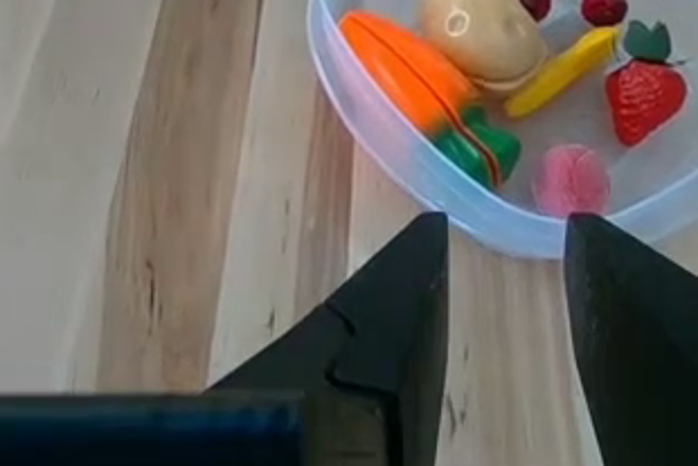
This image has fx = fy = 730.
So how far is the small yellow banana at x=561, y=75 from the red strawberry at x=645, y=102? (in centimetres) 4
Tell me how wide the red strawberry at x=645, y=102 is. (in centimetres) 3
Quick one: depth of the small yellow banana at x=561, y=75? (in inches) 12
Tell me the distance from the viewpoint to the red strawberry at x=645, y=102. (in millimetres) 302
